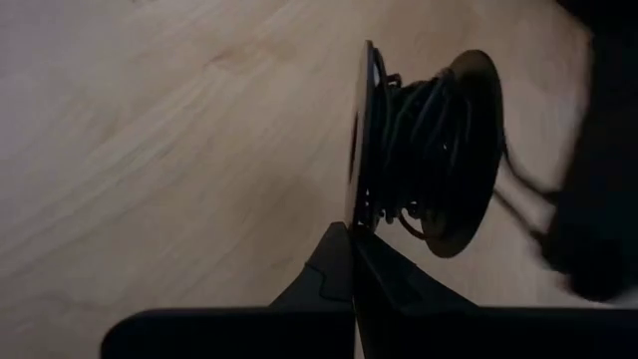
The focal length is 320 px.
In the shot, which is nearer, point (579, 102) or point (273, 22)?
point (273, 22)

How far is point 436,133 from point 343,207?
7.3cm

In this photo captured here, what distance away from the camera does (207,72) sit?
15.9cm

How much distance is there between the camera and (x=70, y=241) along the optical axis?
0.107 m

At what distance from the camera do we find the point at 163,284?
0.368 ft

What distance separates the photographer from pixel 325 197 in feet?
0.505

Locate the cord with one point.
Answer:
[424, 120]

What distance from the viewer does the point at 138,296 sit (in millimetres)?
108

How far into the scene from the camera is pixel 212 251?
0.123m

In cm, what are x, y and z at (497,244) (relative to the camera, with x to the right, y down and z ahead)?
(10.2, 3.6, 18.6)

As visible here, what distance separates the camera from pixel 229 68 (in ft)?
0.544

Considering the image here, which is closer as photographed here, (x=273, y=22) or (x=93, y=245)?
(x=93, y=245)

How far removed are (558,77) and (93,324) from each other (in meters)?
0.415

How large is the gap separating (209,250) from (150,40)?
0.107 meters

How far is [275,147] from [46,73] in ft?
0.316

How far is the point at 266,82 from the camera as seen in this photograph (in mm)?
171

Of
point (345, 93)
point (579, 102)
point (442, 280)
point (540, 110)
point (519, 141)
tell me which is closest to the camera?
point (442, 280)

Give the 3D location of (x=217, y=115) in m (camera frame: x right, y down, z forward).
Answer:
(-0.048, -0.032, 0.151)
